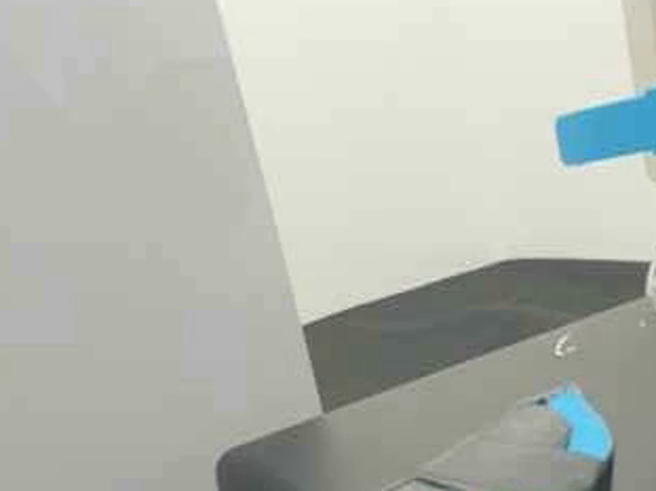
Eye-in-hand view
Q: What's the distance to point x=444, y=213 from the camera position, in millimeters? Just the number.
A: 1279
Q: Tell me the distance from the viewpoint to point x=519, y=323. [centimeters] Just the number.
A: 91.5
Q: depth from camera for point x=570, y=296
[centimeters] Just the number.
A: 97.7
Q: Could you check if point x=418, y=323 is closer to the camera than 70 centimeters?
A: Nope
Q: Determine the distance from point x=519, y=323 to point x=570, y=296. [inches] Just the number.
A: 3.7
